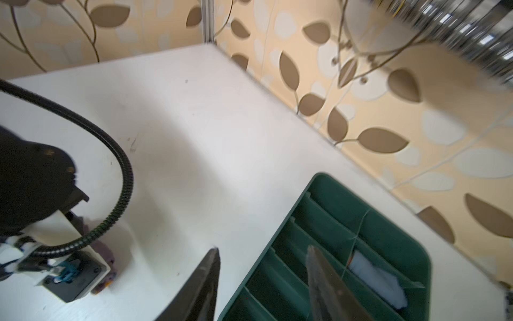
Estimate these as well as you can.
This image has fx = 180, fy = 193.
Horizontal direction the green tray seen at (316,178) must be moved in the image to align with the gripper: left.
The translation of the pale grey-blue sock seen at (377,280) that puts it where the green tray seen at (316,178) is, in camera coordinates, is 7.9 centimeters left, 14.8 centimeters up and 7.1 centimeters forward.
